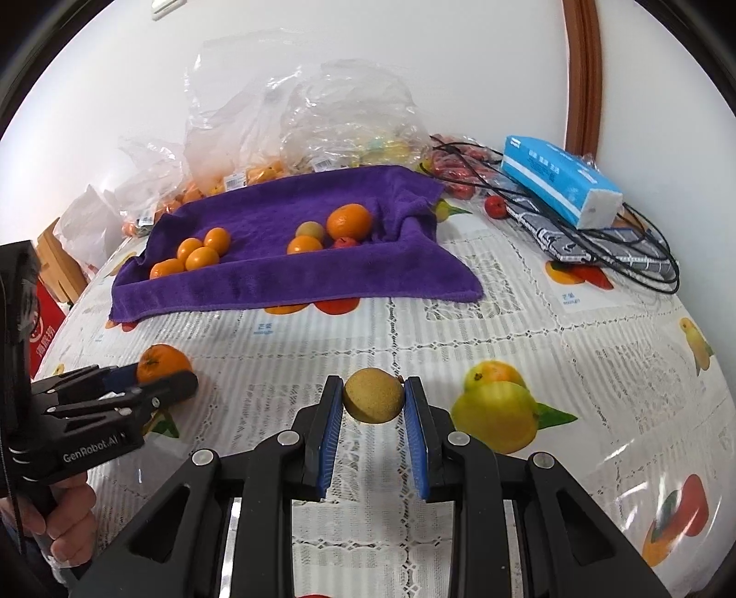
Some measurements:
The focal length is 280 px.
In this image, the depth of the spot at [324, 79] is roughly 220 mm.
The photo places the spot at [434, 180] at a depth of 325 mm.
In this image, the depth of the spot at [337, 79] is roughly 221 mm.
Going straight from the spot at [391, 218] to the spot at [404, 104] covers 152 mm.
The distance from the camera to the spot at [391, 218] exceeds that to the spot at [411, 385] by 151 mm.
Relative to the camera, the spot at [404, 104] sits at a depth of 260 mm.
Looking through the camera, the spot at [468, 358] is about 171 mm away.
